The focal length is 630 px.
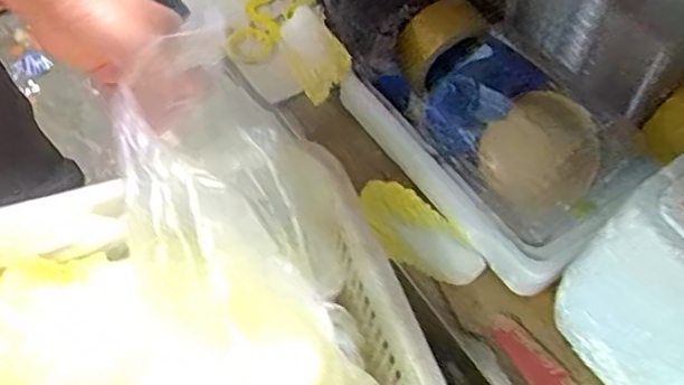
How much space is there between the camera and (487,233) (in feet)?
1.83

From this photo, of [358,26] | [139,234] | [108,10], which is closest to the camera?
[139,234]

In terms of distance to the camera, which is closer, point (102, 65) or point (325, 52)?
point (102, 65)

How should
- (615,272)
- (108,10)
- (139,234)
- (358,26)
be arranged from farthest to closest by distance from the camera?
(358,26), (615,272), (108,10), (139,234)

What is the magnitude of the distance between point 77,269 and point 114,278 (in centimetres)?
4.0

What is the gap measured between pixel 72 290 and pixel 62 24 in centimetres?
22.4

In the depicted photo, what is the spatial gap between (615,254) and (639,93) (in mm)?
176

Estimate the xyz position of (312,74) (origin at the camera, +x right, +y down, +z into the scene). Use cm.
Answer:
(-3.1, -12.4, 66.0)

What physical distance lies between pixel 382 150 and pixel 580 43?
8.13 inches

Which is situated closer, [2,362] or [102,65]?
[102,65]

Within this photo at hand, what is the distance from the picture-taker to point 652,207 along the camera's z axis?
0.39 metres

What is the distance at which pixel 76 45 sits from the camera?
15.37 inches

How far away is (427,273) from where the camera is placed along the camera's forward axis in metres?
0.57

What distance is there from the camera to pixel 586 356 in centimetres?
51.0

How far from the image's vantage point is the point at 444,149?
0.58 metres

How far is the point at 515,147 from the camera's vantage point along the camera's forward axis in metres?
0.54

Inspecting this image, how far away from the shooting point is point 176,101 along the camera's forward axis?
0.44 m

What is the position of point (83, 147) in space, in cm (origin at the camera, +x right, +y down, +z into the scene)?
(-38.2, -6.7, 92.7)

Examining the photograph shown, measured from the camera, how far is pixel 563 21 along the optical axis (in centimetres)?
55.0

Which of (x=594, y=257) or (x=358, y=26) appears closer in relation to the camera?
(x=594, y=257)

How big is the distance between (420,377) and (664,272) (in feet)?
0.57

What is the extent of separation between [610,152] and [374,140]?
22.5cm

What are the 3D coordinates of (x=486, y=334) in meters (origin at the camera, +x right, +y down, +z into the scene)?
(0.125, 0.122, 0.541)
